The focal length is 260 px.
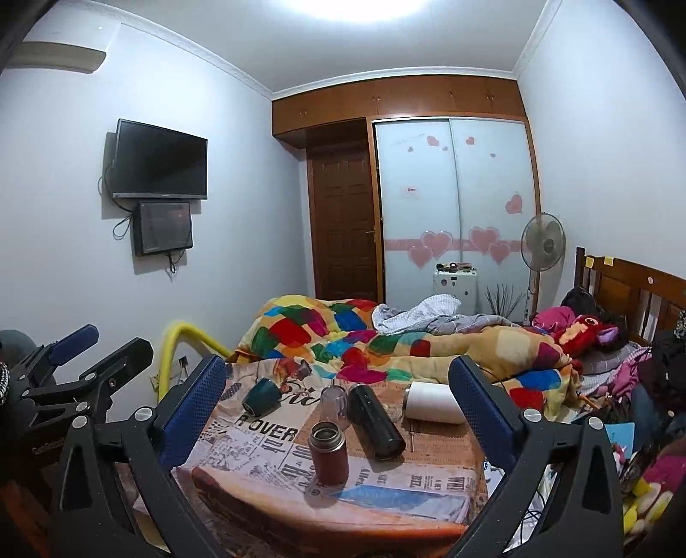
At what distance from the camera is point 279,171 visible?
264.0 centimetres

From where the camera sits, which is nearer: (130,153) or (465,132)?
(130,153)

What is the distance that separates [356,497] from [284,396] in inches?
14.36

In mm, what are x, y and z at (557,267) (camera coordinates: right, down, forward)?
(1765, -132, 1549)

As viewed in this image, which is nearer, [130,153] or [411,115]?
[130,153]

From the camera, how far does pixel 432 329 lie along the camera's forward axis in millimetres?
1009

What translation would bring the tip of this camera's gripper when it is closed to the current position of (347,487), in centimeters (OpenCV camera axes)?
(2.1, 31.5, 23.1)

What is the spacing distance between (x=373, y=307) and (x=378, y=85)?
2.119m

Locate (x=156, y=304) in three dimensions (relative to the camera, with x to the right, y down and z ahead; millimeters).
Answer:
(-1025, 118, 1272)

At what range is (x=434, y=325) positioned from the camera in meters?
1.023

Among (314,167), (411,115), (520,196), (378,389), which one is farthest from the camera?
(314,167)

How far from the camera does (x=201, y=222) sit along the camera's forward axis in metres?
1.631

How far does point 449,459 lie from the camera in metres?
0.382

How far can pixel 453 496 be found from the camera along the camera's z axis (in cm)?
29.8

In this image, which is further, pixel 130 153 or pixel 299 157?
pixel 299 157

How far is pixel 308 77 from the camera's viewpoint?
202.0cm

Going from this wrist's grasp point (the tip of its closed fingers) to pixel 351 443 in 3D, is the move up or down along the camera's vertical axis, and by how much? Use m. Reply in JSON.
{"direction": "down", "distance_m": 0.287}

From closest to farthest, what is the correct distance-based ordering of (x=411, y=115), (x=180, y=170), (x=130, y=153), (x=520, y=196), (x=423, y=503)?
(x=423, y=503), (x=130, y=153), (x=180, y=170), (x=520, y=196), (x=411, y=115)

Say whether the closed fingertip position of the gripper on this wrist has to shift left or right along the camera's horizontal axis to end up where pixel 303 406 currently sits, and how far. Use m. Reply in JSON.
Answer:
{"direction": "left", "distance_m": 0.079}

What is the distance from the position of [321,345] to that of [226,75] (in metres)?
2.263

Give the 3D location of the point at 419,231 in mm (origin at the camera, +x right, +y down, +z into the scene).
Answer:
(751, -465, 2231)

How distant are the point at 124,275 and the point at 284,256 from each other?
1.832 m

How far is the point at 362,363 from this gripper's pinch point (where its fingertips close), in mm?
832

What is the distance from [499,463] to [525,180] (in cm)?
257.1

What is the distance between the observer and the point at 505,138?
175.3cm

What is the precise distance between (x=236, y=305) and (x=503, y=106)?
298.2cm

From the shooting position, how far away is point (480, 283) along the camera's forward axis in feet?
6.902
